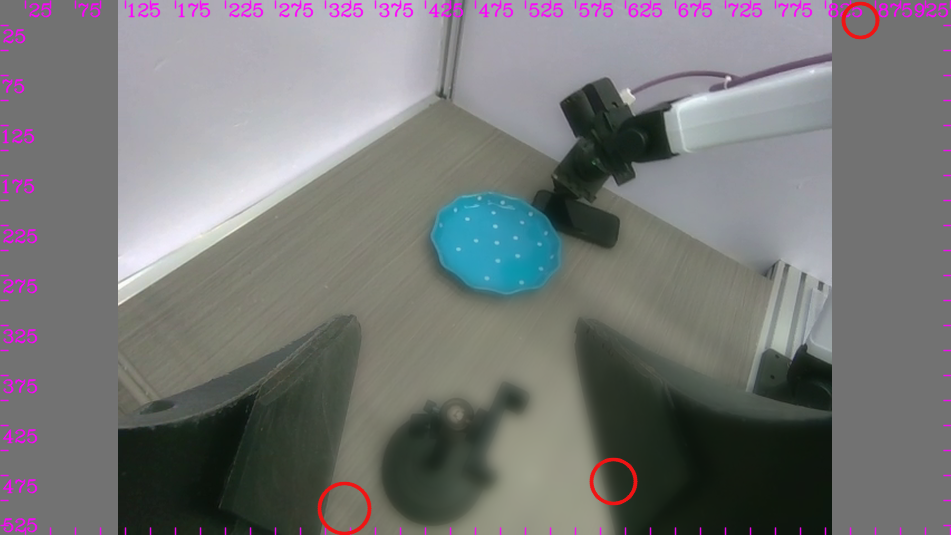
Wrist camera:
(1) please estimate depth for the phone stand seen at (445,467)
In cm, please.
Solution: roughly 46 centimetres
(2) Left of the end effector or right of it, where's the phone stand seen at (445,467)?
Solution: left
